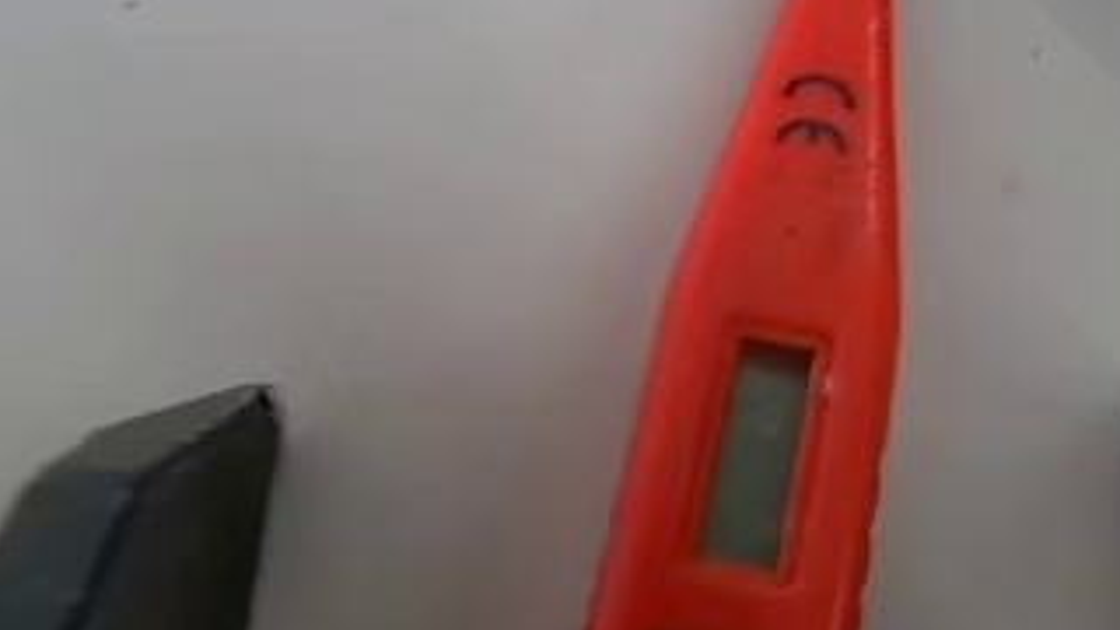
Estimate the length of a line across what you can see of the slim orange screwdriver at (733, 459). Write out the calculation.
Actual span ≈ 1.6 cm
Edges: (630, 435), (875, 494)
Span in the image = sqrt((875 - 630)^2 + (494 - 435)^2) = 252 px
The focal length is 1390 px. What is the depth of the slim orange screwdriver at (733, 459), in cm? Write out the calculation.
Depth = focal length * actual span / span in the image = 1390 * 1.6 / 252 = 8.8 cm
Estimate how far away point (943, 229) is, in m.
0.103
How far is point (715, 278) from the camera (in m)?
0.096
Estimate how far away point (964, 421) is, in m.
0.098
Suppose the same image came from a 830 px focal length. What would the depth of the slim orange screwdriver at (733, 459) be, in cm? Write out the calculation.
Depth = focal length * actual span / span in the image = 830 * 1.6 / 252 = 5.3 cm
